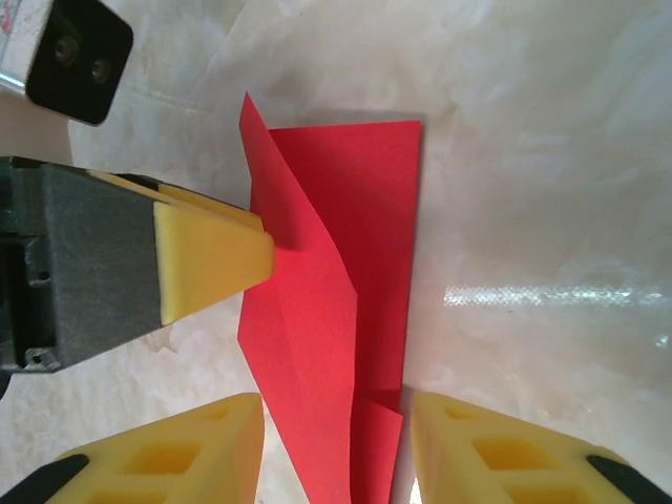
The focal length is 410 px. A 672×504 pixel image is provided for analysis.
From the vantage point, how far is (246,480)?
0.079 m

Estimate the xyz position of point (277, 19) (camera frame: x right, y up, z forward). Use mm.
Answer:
(-27, 110, 190)

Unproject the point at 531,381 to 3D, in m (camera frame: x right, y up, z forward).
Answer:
(0.058, -0.037, 0.121)

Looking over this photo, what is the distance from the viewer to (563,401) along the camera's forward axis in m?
0.115

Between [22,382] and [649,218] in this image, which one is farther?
[22,382]

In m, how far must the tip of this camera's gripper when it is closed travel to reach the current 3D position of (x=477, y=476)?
0.040

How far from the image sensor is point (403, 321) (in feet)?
0.481

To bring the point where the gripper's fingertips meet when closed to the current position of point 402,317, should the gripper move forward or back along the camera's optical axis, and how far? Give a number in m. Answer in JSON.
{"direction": "forward", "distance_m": 0.054}

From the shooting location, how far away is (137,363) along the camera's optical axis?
28.4cm

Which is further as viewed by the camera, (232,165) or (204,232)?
(232,165)

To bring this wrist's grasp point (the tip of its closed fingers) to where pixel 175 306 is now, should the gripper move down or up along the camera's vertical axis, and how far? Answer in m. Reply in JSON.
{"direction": "up", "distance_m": 0.023}

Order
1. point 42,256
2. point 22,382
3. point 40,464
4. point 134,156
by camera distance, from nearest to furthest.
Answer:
1. point 42,256
2. point 134,156
3. point 40,464
4. point 22,382

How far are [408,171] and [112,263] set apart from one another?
9.7 cm

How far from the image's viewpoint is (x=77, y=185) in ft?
0.311

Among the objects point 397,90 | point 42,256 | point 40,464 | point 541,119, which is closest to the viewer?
point 42,256

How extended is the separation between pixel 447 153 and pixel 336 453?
11.9cm

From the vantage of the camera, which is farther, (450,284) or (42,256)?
(450,284)

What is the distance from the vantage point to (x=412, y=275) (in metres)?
0.146

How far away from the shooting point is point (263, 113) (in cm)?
19.7

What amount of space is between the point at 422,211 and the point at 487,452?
88 mm

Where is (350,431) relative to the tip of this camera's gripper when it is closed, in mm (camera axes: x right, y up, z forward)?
(5, -32, 65)

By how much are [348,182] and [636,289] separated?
0.099 meters

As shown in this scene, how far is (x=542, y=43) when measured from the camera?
11.9cm

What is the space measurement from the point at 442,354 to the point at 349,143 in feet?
0.280

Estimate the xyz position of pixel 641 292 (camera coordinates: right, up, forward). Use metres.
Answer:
(0.078, -0.009, 0.104)

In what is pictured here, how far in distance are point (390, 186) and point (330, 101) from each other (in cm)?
4.9

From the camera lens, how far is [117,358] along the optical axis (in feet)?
1.001
